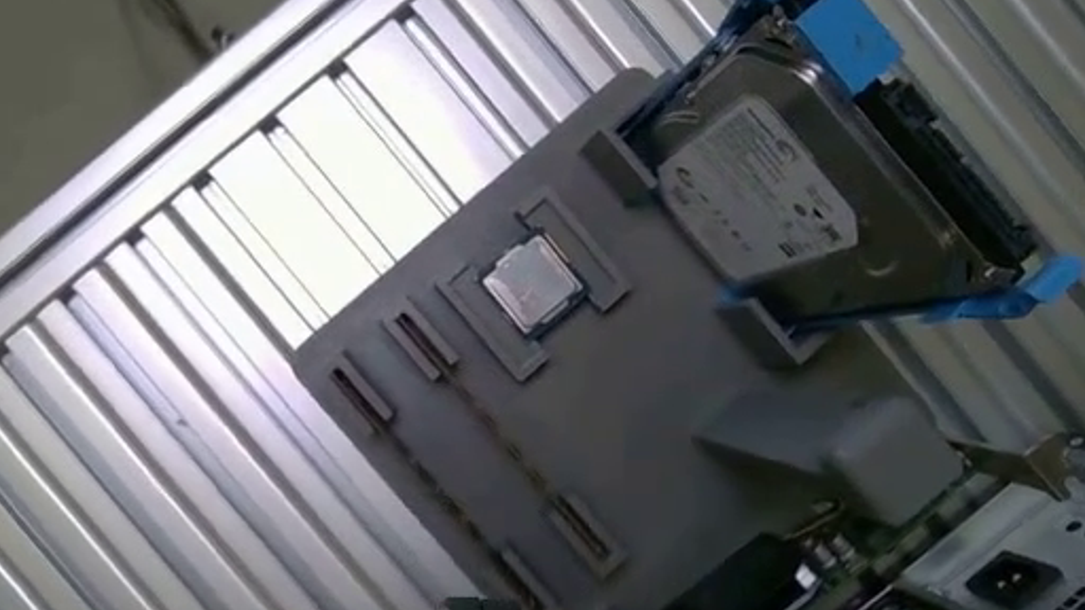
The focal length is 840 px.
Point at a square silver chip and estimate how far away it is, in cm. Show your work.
Pixel: (530, 282)
Edges: (509, 252), (557, 317)
Size in pixels = √((557 − 509)² + (317 − 252)²) = 81 px
Real size ≈ 3.5 cm
Depth = focal length × real size ÷ size in pixels = 840 × 3.5 ÷ 81 = 36.3 cm
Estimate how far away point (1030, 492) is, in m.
0.372
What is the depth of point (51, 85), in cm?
109.7
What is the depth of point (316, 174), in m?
0.377
